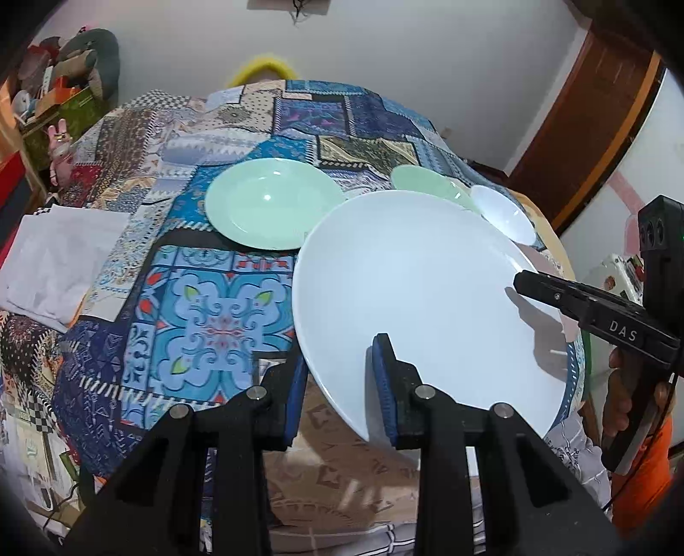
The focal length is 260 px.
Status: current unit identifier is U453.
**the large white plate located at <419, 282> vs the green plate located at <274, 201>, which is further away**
the green plate

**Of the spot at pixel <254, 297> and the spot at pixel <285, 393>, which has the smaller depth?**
the spot at pixel <285, 393>

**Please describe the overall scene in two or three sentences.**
Several white and pale green plates are located on or above a surface covered with a patchwork-patterned fabric, with black gripper fingers in the foreground. A folded white cloth lies on the left, and a hand holding a black device is visible on the right. A pale wall and a brown wooden door are in the background.

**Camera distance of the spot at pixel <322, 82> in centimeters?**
67 cm

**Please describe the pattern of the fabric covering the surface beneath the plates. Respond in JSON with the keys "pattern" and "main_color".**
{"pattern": "patchwork", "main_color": "blue"}

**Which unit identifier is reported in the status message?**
U453

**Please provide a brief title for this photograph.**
Plates on a Patchwork-Patterned Cloth

